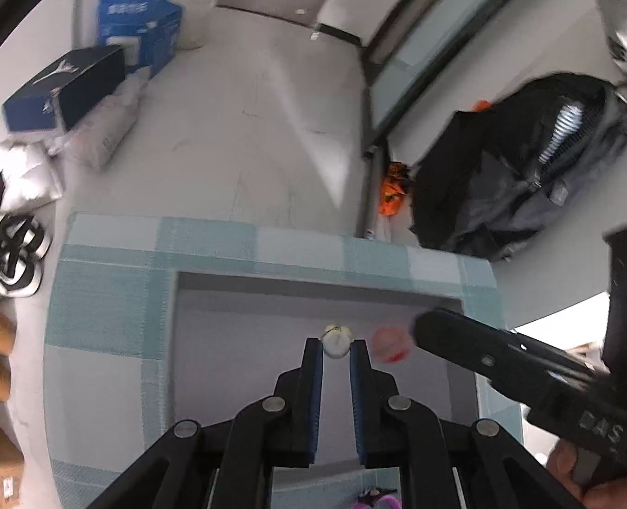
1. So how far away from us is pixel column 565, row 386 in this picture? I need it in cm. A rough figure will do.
6cm
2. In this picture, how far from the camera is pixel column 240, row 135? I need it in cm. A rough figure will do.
86cm
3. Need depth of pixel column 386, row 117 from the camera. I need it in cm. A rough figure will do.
89cm
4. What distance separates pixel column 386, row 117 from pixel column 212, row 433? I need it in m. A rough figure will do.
1.01m
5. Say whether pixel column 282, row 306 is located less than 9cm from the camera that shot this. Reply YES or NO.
NO
